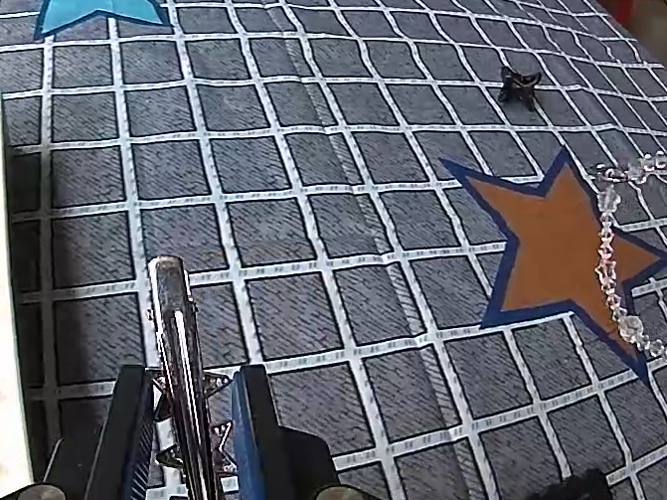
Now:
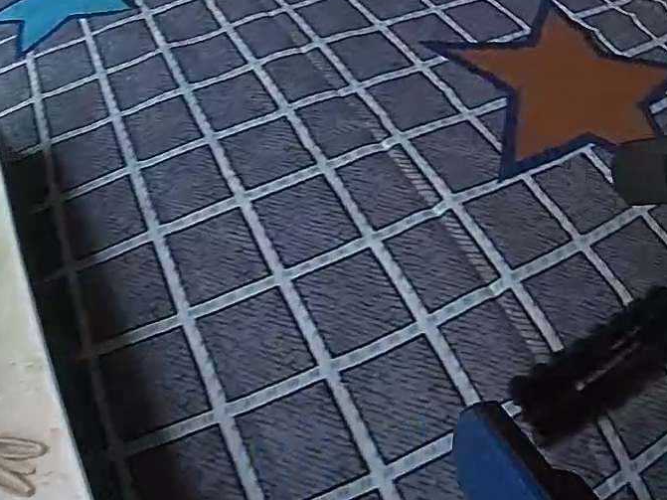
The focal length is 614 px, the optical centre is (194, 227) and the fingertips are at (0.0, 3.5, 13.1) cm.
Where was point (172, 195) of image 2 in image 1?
[166, 248]
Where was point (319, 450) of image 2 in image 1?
out of view
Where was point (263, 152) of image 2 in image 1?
[267, 231]
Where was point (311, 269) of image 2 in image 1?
[288, 369]
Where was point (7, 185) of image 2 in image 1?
[5, 186]
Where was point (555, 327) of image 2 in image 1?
[497, 484]
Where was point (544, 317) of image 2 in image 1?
[490, 473]
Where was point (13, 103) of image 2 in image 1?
[19, 89]
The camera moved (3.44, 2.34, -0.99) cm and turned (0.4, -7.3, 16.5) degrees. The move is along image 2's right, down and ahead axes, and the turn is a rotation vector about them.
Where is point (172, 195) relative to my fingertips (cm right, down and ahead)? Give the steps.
Match in image 1: (166, 248)
Lens distortion: small
With the camera's turn undone = (166, 248) rotated by (-0.4, 7.3, -16.5) degrees = (251, 248)
Shift in x = 251 - 172 = 79 px
Pixels from centre = 251 - 194 = 57 px
Depth = (focal length * move right - pixels from centre * move ahead) / shift = (614 * 3.44 - 57 * (-0.99)) / 79 = (2112.16 - (-56.43)) / 79 = 2168.59 / 79 = 27.5 cm
Right of the camera = (x - centre x) * depth / focal length = (172 - 194) * 27.5 / 614 = -1.0 cm
Down from the camera = (y - centre y) * depth / focal length = (195 - 227) * 27.5 / 614 = -1.4 cm
Offset = (right, down, depth) - fingertips = (-1.0, -1.4, 27.5) - (0.0, 3.5, 13.1) = (-1.0, -4.9, 14.4) cm
Would the fingertips close on that exact spot? no
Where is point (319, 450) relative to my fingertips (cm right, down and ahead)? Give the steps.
Match in image 1: out of view, so can't triangulate
Depth: about 18.8 cm
Right of the camera: about 4.1 cm
Down from the camera: about 7.3 cm
Offset = (right, down, depth) - fingertips = (4.1, 7.3, 18.8) - (0.0, 3.5, 13.1) = (4.1, 3.8, 5.7) cm
Would the fingertips close on that exact spot? no
